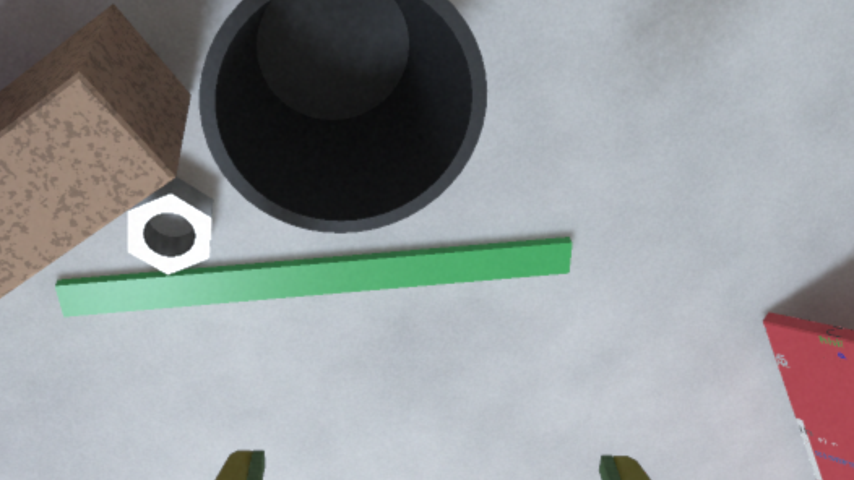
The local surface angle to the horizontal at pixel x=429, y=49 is 77 deg.
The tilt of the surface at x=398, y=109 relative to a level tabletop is 77 deg.
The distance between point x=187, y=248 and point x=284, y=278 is 2.7 cm.
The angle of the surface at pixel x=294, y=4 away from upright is 90 deg.
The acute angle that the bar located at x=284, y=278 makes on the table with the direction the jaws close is 2 deg.
